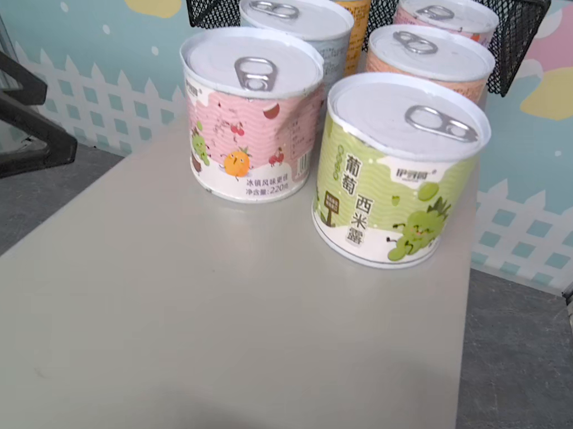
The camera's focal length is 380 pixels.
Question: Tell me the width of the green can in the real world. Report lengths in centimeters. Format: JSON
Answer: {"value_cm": 6.9}

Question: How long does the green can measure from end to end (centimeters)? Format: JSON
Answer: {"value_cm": 9.7}

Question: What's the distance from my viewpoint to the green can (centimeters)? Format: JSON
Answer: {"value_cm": 15.5}

